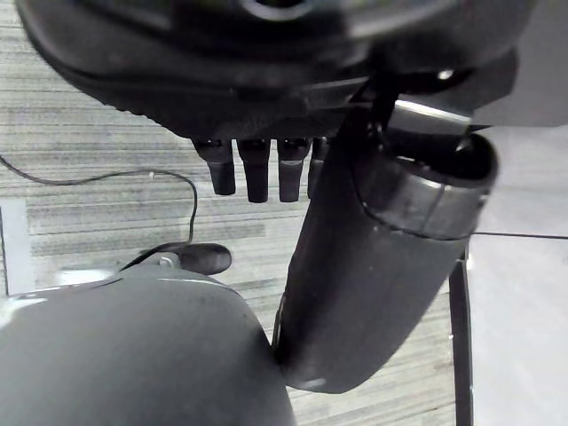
Q1. Estimate the camera's range to the surface at (113, 185). [centimetres] Roughly is fine.
A1. 52

Q2. in the picture how much farther away the surface at (222, 303) is than the surface at (231, 385)
[centimetres] Roughly is fine.
A2. 4

Q3. please estimate depth for the surface at (384, 327)
[centimetres] Roughly is fine.
A3. 7

Q4. Now find how far the surface at (222, 303) is from the surface at (239, 133). [centimetres] Roughly is fine.
A4. 8

